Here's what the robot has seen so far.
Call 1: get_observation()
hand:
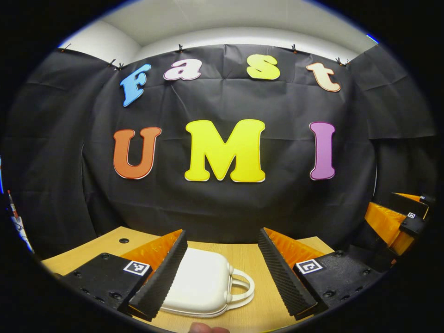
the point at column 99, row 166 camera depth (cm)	61.8
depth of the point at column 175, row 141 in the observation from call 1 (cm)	62.3
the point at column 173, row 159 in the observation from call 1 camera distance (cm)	61.6
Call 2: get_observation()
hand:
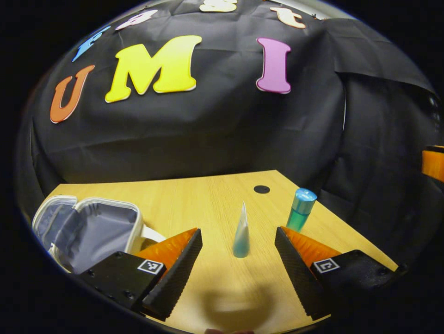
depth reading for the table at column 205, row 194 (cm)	42.9
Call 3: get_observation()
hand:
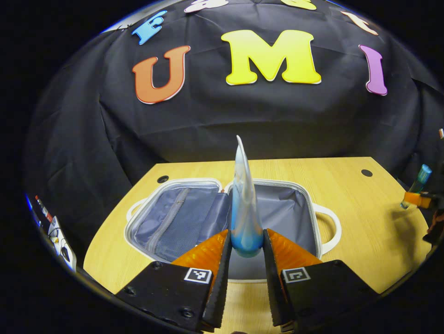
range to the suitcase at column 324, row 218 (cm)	28.0
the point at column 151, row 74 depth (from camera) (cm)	48.3
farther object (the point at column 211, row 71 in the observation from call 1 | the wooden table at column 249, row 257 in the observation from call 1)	point at column 211, row 71 in the observation from call 1
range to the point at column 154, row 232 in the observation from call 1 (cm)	60.8
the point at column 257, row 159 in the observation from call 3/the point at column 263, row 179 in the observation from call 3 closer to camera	point at column 263, row 179 in the observation from call 3
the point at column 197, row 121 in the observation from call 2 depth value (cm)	46.4
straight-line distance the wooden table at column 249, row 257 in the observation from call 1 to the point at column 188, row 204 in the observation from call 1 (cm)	35.3
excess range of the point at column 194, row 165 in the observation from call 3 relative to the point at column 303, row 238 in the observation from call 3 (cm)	40.2
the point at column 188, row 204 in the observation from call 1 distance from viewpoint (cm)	59.7
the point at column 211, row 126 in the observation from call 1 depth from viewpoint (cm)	60.7
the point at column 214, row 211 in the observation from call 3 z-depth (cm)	30.0
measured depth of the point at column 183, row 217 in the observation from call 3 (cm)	32.7
